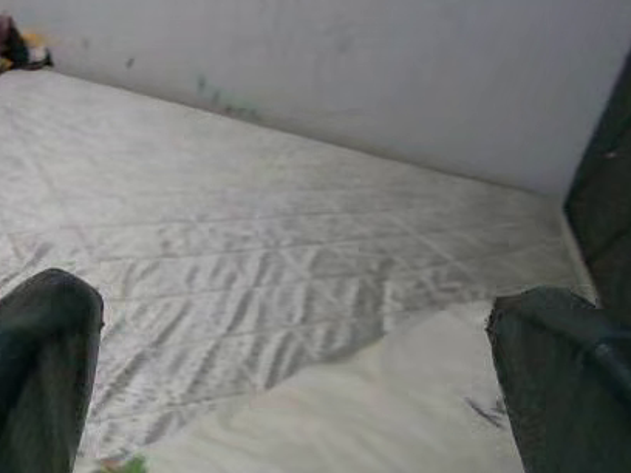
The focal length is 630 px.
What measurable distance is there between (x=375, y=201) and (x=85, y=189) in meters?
0.537

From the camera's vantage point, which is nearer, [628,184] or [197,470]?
[197,470]

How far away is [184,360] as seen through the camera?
0.706m

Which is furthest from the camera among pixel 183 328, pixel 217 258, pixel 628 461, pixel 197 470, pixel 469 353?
pixel 217 258

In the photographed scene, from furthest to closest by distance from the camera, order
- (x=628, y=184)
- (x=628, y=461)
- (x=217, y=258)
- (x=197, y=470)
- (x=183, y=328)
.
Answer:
(x=628, y=184) → (x=217, y=258) → (x=183, y=328) → (x=197, y=470) → (x=628, y=461)

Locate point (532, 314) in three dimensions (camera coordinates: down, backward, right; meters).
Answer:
(0.012, -0.094, 0.031)

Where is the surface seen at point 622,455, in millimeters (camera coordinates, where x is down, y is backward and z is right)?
(24, -71, 33)

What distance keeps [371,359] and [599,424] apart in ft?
1.614

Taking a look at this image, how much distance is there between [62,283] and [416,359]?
1.615ft

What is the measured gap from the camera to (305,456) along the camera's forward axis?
1.374 feet

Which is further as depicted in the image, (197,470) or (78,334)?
(197,470)

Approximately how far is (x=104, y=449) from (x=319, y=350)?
0.988ft

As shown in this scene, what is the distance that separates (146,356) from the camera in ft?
2.292

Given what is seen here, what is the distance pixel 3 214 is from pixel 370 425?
701 mm

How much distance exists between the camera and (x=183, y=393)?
0.661m

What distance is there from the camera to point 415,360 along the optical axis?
54.9 centimetres

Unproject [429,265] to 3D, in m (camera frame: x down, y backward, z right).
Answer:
(0.048, -1.041, 0.183)

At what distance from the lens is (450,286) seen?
99.3 centimetres

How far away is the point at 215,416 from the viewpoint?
19.29 inches

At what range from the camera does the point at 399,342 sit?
0.602 meters

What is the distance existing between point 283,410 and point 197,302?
1.194 feet

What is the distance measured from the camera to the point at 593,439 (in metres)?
0.076

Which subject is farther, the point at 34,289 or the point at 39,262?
the point at 39,262
